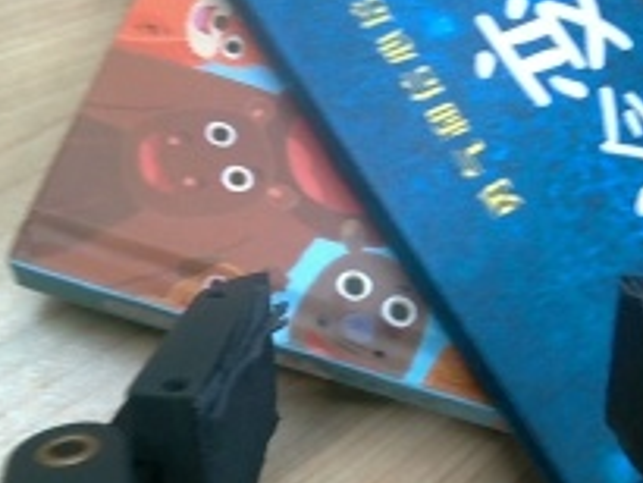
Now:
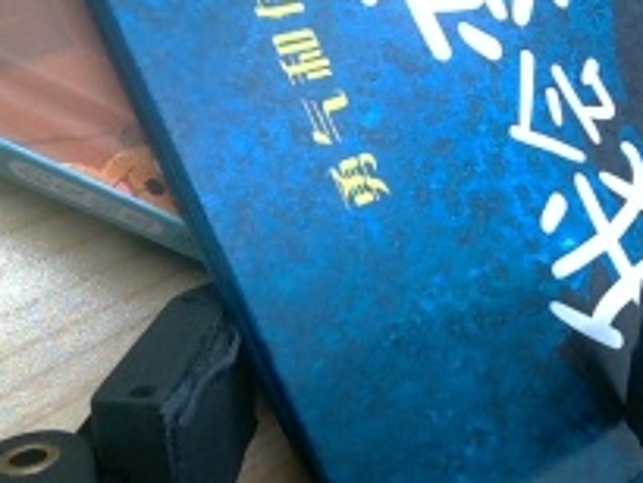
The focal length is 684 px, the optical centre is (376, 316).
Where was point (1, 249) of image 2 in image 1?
[104, 363]
